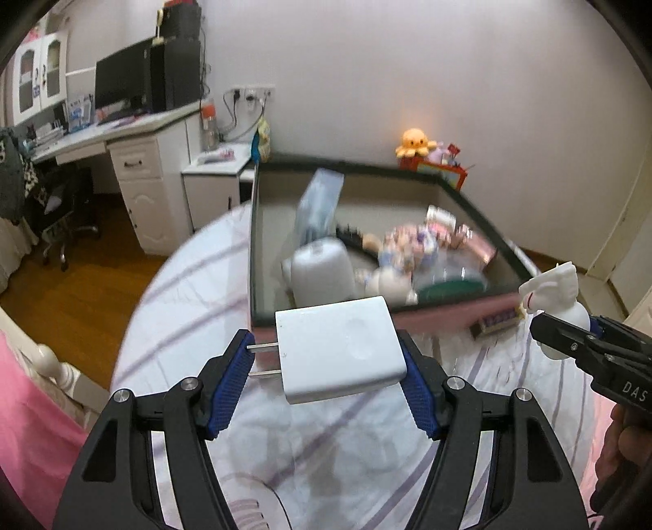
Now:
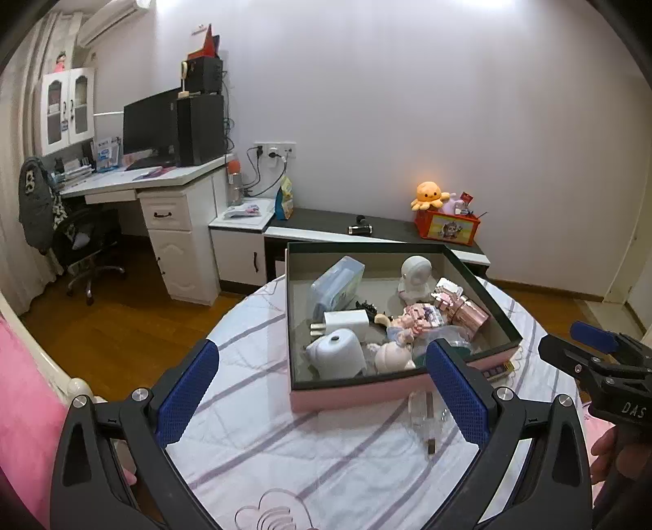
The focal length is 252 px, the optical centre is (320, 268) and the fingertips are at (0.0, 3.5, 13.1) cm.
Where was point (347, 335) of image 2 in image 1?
[332, 246]
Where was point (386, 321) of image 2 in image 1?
[376, 245]
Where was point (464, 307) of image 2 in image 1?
[467, 240]
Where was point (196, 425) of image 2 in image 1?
[132, 377]
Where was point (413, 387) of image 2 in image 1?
[416, 327]
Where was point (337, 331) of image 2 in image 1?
[320, 241]
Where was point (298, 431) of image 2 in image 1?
[264, 390]
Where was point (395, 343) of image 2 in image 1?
[391, 269]
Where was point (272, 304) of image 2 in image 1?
[237, 229]
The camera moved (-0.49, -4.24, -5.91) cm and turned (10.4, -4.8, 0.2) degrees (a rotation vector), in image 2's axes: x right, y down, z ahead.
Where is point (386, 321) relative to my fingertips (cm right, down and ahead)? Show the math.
Match in image 1: (376, 245)
Lens distortion: too large to triangulate
Depth by eye ≈ 28.6 cm
Right of the camera ≈ 7.8 cm
Down from the camera ≈ 6.2 cm
Offset = (right, down, depth) - fingertips = (7.8, 6.2, 28.6) - (0.0, 3.5, 13.1) = (7.8, 2.7, 15.5) cm
Between the fingers? no
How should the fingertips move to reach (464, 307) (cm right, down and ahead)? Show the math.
Match in image 1: (467, 240)
Lens distortion: large, but it mostly cancels out here
Corrected for the turn = (467, 240) rotated by (-10.4, 4.8, -0.2) degrees = (496, 285)
Disparity in x = 496 - 464 = 32 px
Pixels from centre = 496 - 320 = 176 px
Depth = (focal length * move right - pixels from centre * move ahead) / disparity = (252 * (-0.49) - 176 * (-5.91)) / 32 = (-123.48 - (-1040.16)) / 32 = 916.68 / 32 = 28.6 cm
Right of the camera ≈ 18.7 cm
Down from the camera ≈ 5.1 cm
Offset = (right, down, depth) - fingertips = (18.7, 5.1, 28.6) - (0.0, 3.5, 13.1) = (18.7, 1.6, 15.5) cm
Between the fingers? no
